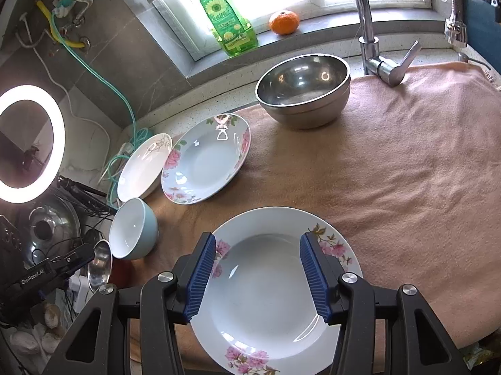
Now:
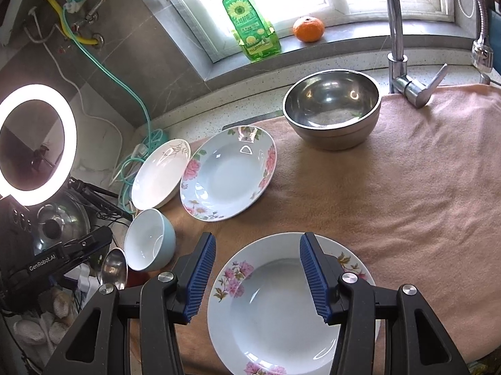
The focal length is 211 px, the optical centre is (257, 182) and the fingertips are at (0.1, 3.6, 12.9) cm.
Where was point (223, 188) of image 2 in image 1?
[202, 174]
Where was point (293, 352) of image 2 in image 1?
[274, 334]
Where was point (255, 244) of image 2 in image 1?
[231, 222]
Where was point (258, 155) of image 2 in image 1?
[235, 141]
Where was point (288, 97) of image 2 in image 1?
[261, 82]
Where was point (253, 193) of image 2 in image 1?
[228, 175]
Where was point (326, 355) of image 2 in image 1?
[308, 336]
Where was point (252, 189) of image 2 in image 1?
[228, 172]
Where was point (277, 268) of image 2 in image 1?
[253, 245]
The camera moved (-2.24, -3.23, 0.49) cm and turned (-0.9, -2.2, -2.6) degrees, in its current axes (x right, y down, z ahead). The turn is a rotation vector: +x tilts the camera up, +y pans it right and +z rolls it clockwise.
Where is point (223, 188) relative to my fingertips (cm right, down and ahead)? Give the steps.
Match in image 1: (202, 174)
Lens distortion: small
With the camera's turn undone = (202, 174) rotated by (0.9, 2.2, 2.6) degrees = (211, 168)
Parallax in y = 168 − 188 = -20 px
Pixels from centre = 168 − 182 = -14 px
Depth = (focal length × move down − pixels from centre × move ahead) ÷ parallax = (211 × (-3.23) − (-14) × 0.49) ÷ (-20) = (-681.53 − (-6.86)) ÷ (-20) = -674.67 ÷ (-20) = 33.7 cm
Right of the camera = (x − centre x) × depth ÷ focal length = (223 − 257) × 33.7 ÷ 211 = -5.4 cm
Down from the camera = (y − centre y) × depth ÷ focal length = (188 − 182) × 33.7 ÷ 211 = 1.0 cm
From the fingertips = (right, down, depth) − fingertips = (-5.4, 1.0, 33.7) − (0.1, 3.6, 12.9) = (-5.5, -2.6, 20.8) cm
If I closed now, would that point be between the fingertips? no
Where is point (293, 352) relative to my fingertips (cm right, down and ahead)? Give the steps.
Match in image 1: (274, 334)
Lens distortion: too large to triangulate
Estimated depth ≈ 17.9 cm
Right of the camera ≈ 4.1 cm
Down from the camera ≈ 19.4 cm
From the fingertips = (right, down, depth) − fingertips = (4.1, 19.4, 17.9) − (0.1, 3.6, 12.9) = (4.0, 15.8, 5.0) cm
If I closed now, would that point be between the fingertips? no
